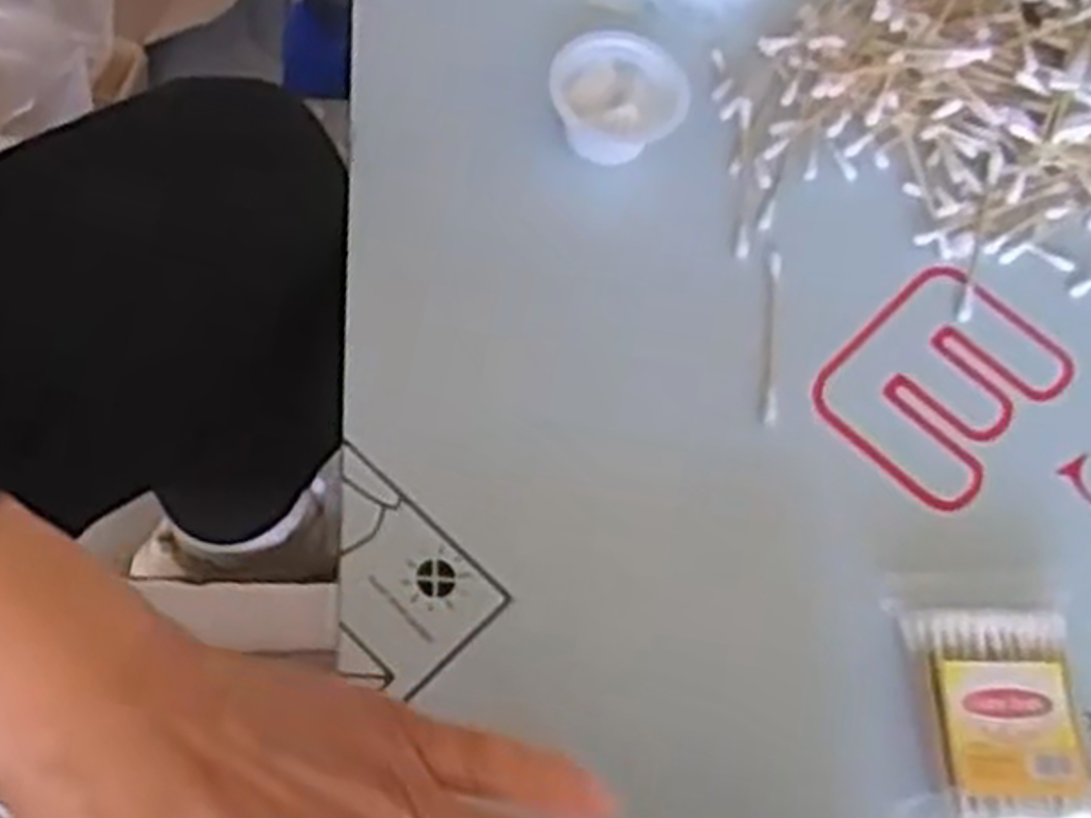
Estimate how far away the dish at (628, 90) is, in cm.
55.2
